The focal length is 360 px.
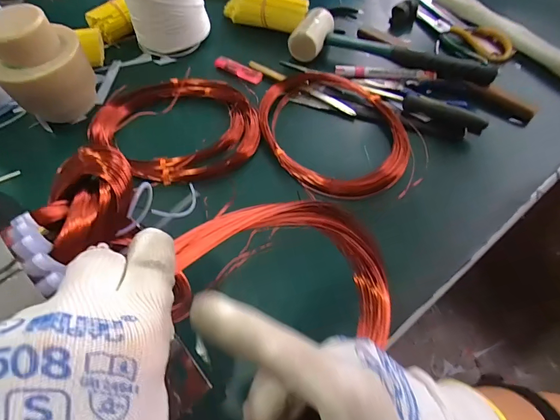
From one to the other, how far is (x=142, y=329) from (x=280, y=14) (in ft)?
1.863

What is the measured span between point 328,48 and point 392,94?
6.10 inches

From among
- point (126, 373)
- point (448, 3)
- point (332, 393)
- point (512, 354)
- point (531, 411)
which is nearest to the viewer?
point (126, 373)

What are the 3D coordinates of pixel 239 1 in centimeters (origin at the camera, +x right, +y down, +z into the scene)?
(-6.6, -34.3, 58.3)

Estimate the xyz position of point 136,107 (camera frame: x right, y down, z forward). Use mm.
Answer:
(-189, -136, 469)

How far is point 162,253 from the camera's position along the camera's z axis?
16.5cm

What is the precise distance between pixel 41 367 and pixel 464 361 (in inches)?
45.92

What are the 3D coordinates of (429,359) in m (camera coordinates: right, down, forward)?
(0.434, 0.432, 1.028)

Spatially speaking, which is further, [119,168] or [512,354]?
[512,354]

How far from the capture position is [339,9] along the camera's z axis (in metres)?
0.612

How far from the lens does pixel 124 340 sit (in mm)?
113

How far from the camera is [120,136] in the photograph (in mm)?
470

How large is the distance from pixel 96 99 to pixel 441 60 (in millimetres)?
491

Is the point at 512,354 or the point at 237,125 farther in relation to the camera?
the point at 512,354

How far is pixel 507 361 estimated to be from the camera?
101.7cm

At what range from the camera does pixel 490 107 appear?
0.486 meters

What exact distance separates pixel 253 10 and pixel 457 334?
1025 mm

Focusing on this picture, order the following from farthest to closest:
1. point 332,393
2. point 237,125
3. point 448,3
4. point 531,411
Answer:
point 448,3 > point 237,125 > point 531,411 > point 332,393

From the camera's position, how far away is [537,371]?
0.989 meters

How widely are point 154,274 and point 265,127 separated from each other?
13.47 inches

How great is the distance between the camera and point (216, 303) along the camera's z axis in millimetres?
143

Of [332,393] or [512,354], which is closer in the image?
[332,393]

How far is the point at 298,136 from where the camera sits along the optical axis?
521 mm
